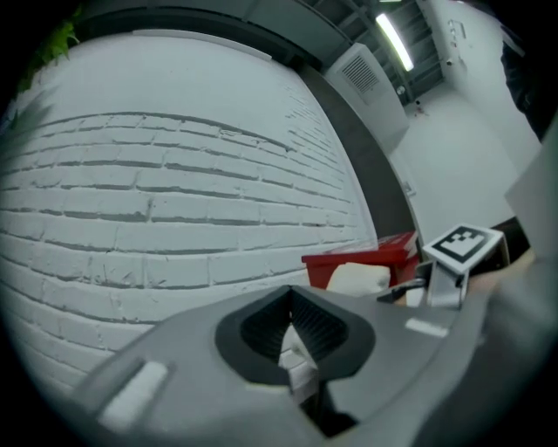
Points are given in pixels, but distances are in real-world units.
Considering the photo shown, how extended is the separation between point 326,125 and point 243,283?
111.7 cm

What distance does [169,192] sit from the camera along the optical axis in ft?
0.712

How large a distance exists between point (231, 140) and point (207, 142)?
0.074 m

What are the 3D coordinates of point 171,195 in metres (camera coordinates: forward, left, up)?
(0.217, 0.228, 0.052)

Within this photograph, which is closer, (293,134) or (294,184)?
(294,184)

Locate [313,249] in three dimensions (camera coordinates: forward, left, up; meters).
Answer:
(0.382, -0.090, -0.083)

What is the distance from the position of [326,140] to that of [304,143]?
0.883 ft

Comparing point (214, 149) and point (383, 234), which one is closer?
point (214, 149)

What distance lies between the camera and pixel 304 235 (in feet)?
1.245

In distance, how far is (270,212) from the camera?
0.340 meters

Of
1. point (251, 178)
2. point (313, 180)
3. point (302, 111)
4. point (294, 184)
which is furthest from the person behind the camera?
point (302, 111)

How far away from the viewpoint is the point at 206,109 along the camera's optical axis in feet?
1.031

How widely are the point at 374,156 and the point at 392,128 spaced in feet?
9.502

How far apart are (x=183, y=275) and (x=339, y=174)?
2.467ft

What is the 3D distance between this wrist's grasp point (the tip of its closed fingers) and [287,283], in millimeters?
214

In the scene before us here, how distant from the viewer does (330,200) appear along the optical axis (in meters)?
0.514

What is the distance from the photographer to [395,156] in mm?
2315

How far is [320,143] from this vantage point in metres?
0.656

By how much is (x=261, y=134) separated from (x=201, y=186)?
0.294m

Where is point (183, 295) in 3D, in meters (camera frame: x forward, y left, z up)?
(0.182, 0.177, -0.132)

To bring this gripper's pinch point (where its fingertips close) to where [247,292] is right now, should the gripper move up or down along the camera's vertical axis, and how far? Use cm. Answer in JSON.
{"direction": "down", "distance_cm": 9.2}

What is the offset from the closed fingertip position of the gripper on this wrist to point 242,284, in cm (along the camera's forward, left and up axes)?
(13.8, 9.1, -7.5)

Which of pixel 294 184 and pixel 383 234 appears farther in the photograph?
pixel 383 234

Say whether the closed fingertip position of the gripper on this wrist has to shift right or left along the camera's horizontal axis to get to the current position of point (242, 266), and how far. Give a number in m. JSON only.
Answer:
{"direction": "left", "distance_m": 0.093}

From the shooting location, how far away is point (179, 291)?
180 mm

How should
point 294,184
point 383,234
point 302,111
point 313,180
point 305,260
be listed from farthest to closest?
point 302,111 > point 383,234 > point 313,180 > point 294,184 > point 305,260

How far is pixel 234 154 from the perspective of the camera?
33.1cm
